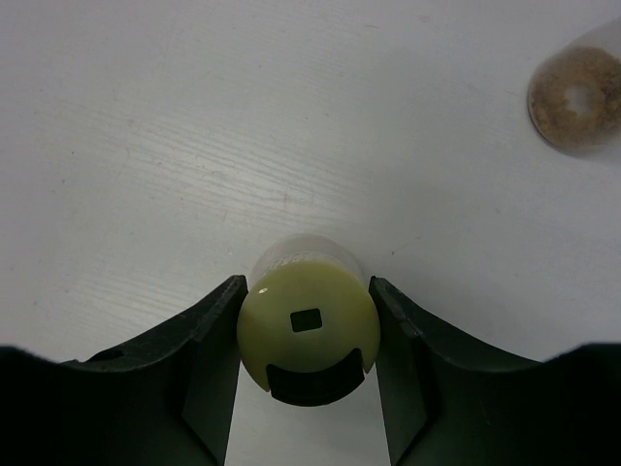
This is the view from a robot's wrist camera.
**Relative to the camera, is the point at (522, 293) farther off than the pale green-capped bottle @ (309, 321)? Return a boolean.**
true

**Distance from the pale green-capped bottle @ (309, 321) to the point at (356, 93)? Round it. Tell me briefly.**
The straight-line distance between the point at (356, 93) and the pale green-capped bottle @ (309, 321) is 16 centimetres.

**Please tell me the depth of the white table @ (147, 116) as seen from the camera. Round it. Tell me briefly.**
The white table @ (147, 116) has a depth from the camera of 23 centimetres.

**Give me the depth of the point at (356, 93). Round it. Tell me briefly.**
The point at (356, 93) appears at a camera distance of 23 centimetres.

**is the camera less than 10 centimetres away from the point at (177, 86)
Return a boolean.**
false

